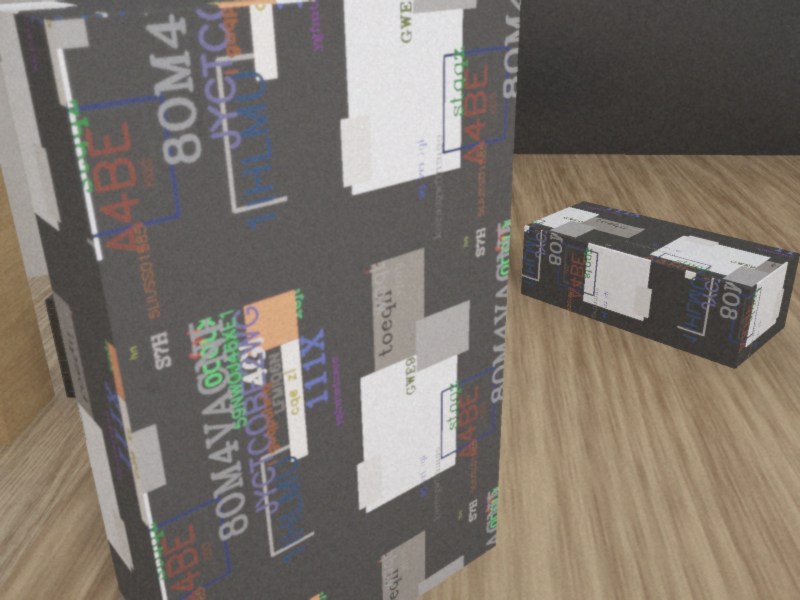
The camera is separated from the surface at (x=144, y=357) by 251 mm.
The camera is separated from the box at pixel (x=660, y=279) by 608 mm.
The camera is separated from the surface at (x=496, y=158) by 327 mm.
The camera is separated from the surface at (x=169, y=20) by 222 mm.
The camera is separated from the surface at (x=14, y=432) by 1933 mm.
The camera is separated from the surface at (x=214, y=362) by 269 mm.
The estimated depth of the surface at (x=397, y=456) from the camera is 347 mm.
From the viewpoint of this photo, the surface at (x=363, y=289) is 302 mm away.
